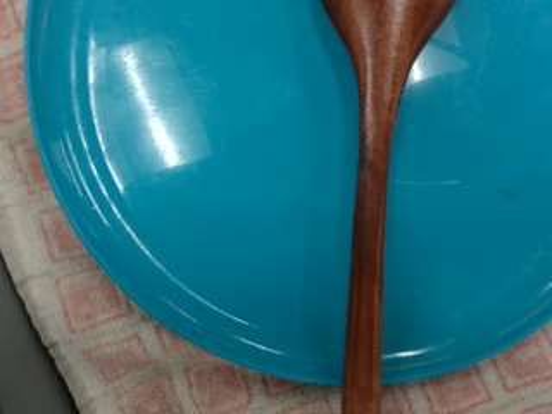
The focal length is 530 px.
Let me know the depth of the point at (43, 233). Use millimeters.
157 mm.
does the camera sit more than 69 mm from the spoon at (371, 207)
Yes.
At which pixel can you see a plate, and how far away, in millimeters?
(190, 190), 151 mm
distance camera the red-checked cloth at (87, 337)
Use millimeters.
154 mm.
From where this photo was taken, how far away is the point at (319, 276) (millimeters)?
153 mm.
